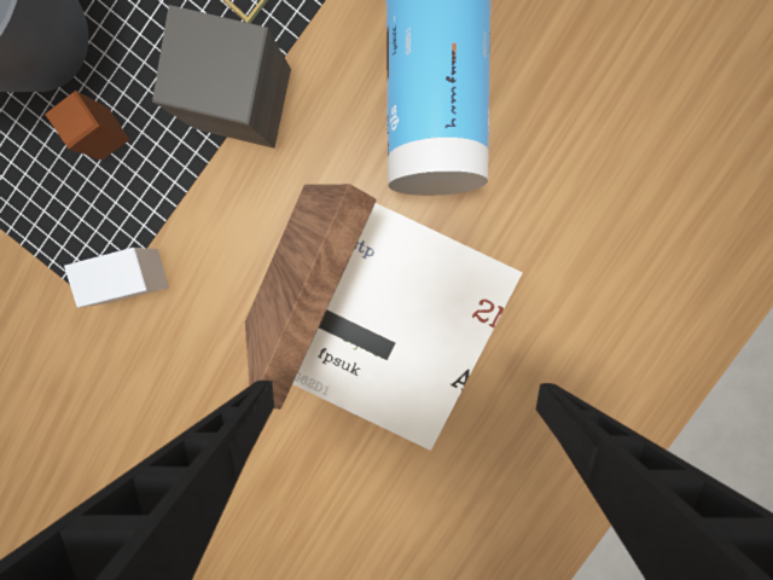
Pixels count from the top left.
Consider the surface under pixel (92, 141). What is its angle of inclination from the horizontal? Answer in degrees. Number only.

90

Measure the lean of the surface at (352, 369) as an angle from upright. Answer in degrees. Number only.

90

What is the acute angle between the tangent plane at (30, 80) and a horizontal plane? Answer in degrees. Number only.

64

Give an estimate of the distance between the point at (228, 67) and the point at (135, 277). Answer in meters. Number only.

0.13

